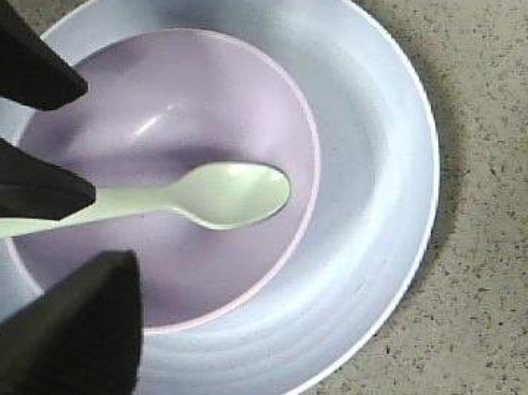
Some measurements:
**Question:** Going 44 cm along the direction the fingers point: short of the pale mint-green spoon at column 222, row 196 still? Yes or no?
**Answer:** No.

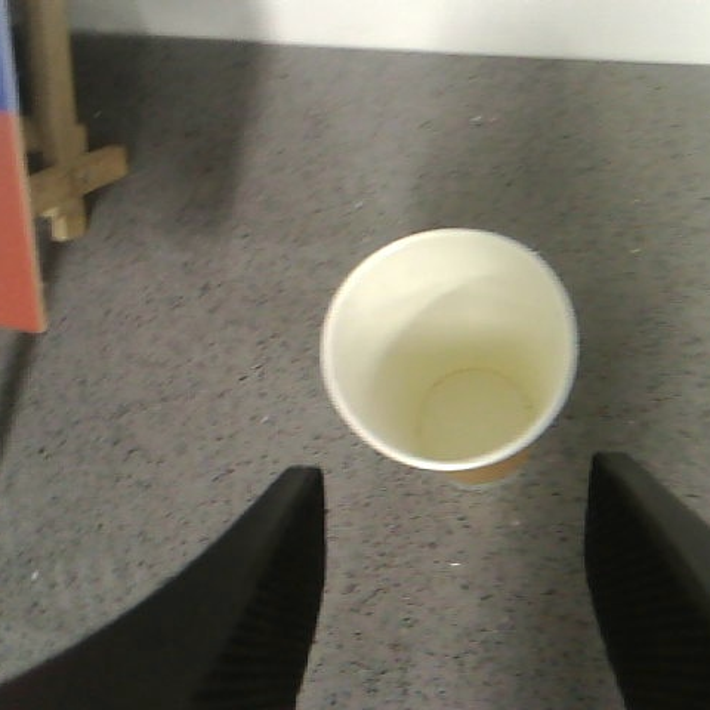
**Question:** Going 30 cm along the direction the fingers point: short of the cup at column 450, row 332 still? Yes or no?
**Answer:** No.

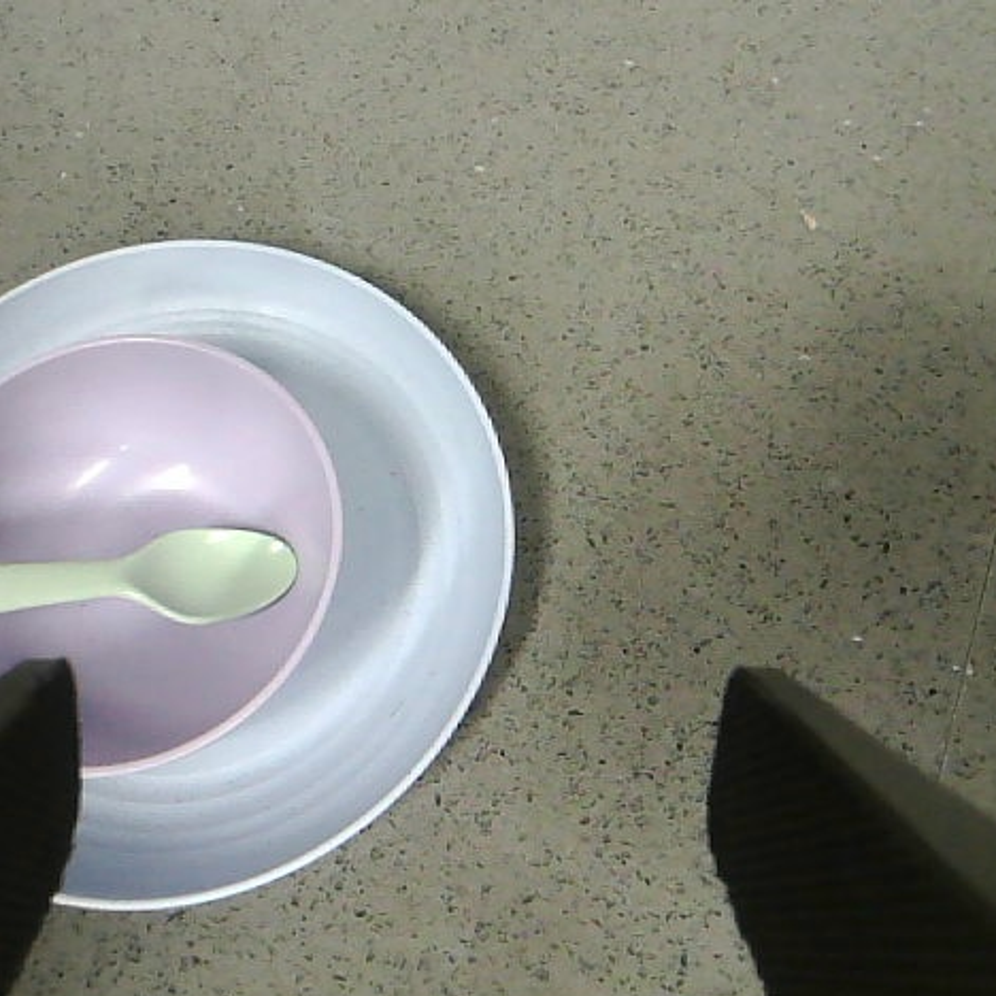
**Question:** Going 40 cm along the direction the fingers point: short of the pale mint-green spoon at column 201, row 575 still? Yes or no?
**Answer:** No.

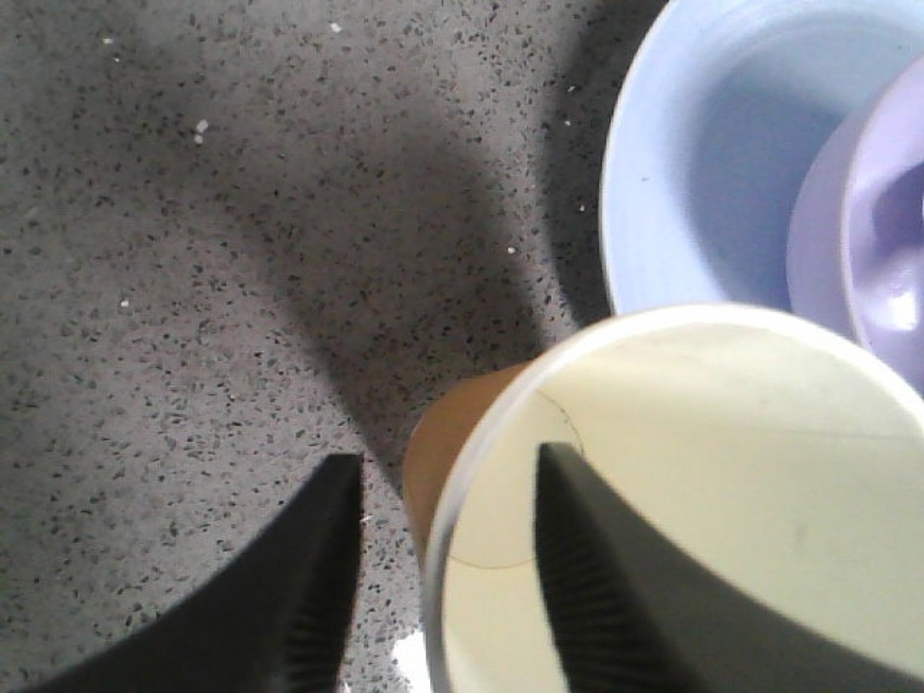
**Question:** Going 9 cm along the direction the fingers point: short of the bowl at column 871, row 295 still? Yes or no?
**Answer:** Yes.

